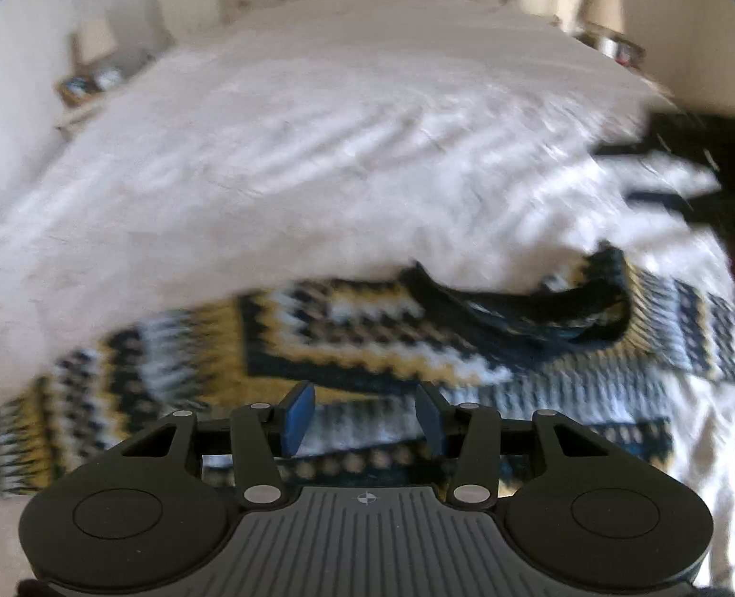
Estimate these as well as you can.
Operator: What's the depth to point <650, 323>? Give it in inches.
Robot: ~10.1 in
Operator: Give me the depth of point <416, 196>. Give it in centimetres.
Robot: ~36.3 cm
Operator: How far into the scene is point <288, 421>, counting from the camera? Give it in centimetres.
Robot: ~9.8 cm
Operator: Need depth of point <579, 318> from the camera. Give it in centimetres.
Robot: ~25.9 cm
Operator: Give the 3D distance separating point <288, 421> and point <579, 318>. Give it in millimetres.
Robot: ~258 mm
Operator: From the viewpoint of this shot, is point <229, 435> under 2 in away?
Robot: nope
